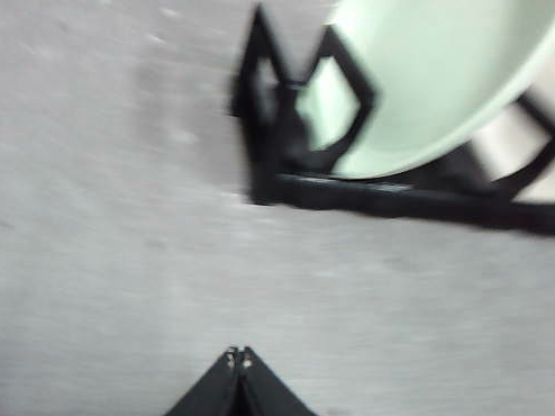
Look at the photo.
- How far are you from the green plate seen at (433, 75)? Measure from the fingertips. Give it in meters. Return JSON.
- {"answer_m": 0.256}
